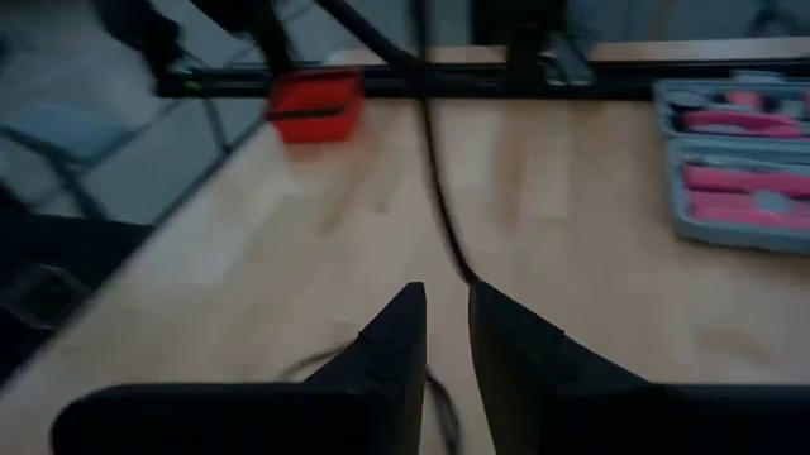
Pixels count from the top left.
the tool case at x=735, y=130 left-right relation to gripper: right
